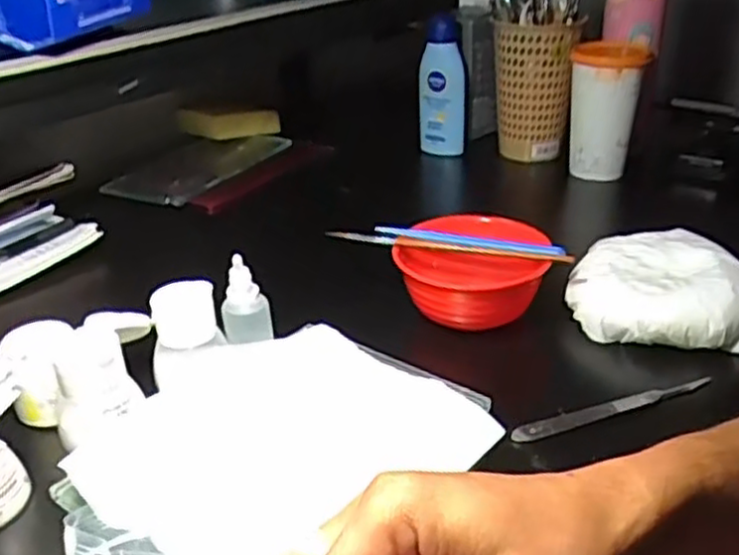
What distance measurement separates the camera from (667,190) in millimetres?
736

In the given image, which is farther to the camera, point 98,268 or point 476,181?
point 476,181

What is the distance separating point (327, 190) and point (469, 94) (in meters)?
0.212

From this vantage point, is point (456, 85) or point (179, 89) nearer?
point (456, 85)

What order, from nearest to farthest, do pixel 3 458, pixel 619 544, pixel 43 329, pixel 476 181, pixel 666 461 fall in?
1. pixel 619 544
2. pixel 666 461
3. pixel 3 458
4. pixel 43 329
5. pixel 476 181

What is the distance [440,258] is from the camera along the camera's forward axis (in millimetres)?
540

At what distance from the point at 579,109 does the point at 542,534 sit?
62.4 cm

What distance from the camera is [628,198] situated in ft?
2.459

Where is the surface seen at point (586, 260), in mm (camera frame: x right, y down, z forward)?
(156, -12, 531)

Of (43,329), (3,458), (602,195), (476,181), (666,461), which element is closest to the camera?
(666,461)

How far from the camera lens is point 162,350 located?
0.472 meters

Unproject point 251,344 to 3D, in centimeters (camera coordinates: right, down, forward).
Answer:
(-7.5, 4.3, 47.9)

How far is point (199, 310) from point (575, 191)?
0.450m

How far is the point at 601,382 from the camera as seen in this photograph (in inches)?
20.24

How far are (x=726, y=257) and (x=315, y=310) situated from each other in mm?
391

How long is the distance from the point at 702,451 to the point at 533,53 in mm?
530

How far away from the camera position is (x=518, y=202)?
862mm

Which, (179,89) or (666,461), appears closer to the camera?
(666,461)

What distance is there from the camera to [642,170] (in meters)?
0.750

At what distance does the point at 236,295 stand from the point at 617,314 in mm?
249

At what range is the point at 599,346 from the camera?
50.3cm

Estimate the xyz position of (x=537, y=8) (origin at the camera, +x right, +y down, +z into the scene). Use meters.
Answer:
(0.178, -0.283, 0.790)

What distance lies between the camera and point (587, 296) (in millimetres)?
506
